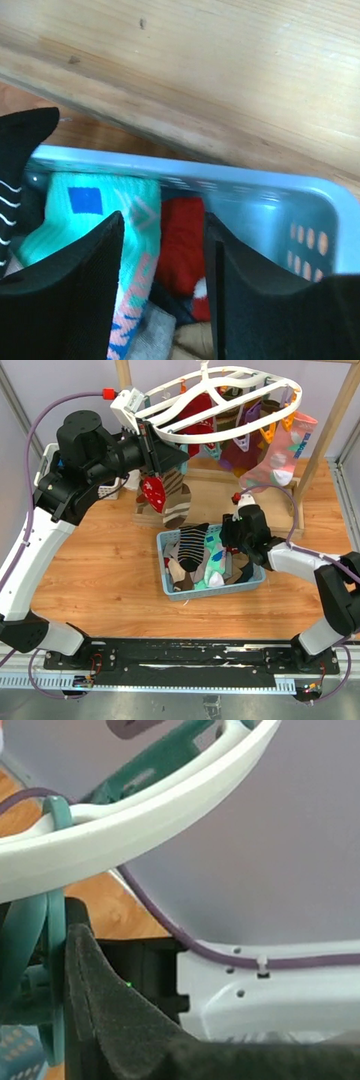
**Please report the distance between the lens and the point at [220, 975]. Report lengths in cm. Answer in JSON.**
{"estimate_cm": 43.6}

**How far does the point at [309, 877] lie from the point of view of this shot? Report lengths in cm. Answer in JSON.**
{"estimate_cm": 84.4}

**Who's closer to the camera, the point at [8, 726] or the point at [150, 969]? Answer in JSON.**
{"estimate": "point at [150, 969]"}

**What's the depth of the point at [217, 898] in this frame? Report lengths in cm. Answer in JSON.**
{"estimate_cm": 91.7}

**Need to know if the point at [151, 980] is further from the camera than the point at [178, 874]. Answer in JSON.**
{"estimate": false}

